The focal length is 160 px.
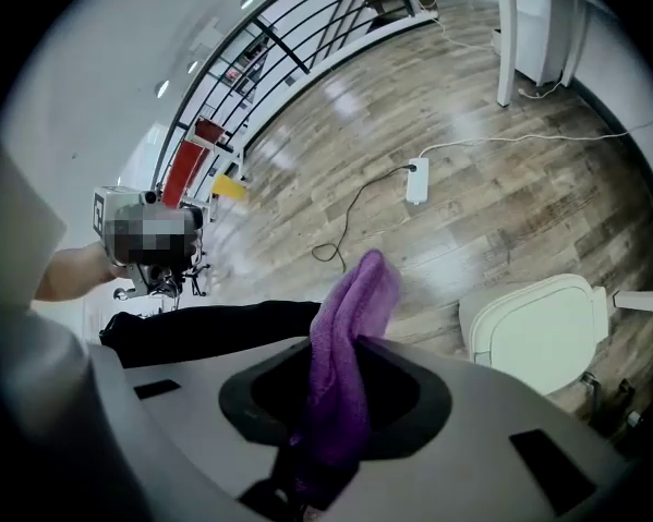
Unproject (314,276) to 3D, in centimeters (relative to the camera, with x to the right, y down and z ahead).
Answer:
(-6.8, 8.7, 93.2)

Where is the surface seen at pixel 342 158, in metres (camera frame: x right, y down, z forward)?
(0.095, -0.634, 0.918)

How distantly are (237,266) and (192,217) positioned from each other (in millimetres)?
1524

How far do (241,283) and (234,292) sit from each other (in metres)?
0.155

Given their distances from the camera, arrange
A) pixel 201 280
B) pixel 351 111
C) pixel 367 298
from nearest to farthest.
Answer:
pixel 367 298 → pixel 351 111 → pixel 201 280

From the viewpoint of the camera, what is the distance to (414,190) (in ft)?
2.075

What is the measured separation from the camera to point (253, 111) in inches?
64.95

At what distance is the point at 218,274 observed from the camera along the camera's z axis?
175.3 cm

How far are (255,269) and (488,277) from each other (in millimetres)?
1444

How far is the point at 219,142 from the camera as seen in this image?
5.202 ft

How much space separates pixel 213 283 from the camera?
1837mm

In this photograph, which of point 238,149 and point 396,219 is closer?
point 396,219

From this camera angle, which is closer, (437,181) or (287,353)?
(287,353)

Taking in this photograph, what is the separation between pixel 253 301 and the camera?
126.6 centimetres

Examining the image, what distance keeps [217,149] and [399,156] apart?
199.4 centimetres

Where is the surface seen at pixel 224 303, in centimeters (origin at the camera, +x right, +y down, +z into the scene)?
(-109.8, 45.6, 160.4)

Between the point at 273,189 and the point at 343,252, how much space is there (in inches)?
35.58

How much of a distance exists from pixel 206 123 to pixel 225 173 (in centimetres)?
75.1

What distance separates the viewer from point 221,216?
192.9 cm

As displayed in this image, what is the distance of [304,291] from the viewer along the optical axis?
0.963 meters

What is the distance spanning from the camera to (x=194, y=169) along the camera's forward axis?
189.9 centimetres

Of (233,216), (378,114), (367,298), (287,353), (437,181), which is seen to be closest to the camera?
(287,353)

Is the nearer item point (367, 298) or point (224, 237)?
point (367, 298)
